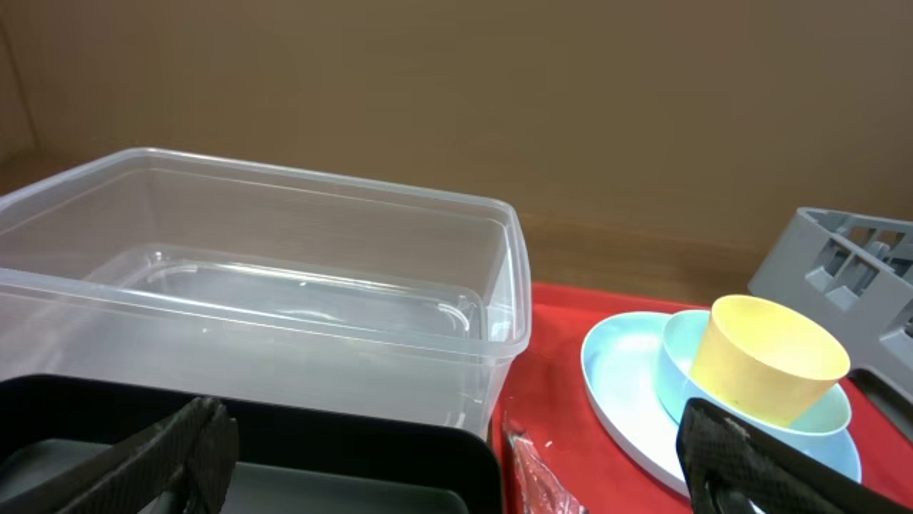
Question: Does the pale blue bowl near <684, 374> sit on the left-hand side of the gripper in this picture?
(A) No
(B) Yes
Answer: A

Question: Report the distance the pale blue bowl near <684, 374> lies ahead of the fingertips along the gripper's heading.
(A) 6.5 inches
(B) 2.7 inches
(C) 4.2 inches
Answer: A

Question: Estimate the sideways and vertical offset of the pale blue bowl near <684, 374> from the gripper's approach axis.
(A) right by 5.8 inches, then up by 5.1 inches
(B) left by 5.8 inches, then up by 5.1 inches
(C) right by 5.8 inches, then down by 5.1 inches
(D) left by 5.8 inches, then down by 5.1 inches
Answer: C

